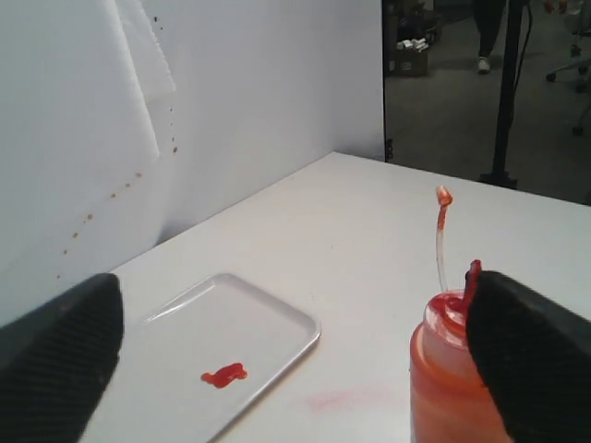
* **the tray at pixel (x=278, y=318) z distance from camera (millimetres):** 525
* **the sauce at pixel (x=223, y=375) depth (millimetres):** 464
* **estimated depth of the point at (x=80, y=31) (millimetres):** 521
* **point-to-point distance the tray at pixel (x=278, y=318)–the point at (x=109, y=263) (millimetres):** 292
